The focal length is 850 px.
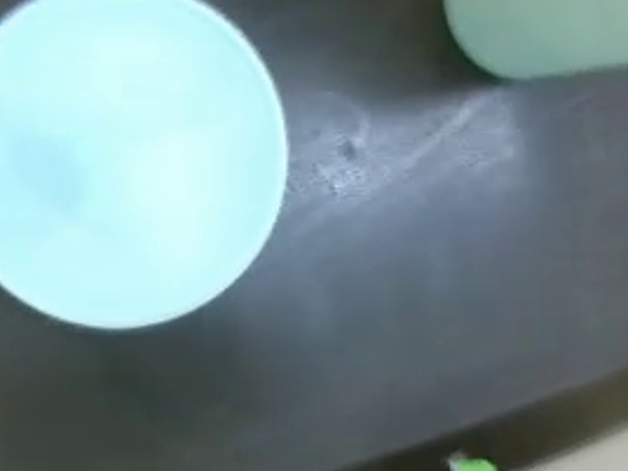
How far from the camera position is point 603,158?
406 millimetres

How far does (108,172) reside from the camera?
0.936 feet

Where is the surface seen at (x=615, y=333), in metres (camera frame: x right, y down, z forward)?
(0.152, 0.048, 0.408)

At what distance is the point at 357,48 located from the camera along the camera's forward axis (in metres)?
0.353

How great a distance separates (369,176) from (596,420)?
0.564ft

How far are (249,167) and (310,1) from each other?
8.7 centimetres

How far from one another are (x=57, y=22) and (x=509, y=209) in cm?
21.7

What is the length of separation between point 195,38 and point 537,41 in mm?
129

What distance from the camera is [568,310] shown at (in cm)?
39.8

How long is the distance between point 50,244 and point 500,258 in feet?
0.674

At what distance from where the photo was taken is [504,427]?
1.263 ft

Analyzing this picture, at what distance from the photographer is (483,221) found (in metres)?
0.381

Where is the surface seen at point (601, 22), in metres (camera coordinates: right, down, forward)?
(0.097, -0.069, 0.267)

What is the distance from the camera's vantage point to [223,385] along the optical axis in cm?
33.7

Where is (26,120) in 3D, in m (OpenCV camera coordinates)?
(-0.098, -0.040, 0.278)

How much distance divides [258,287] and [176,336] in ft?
0.128

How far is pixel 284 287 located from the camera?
34.7cm

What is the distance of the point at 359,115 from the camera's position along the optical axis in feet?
1.165
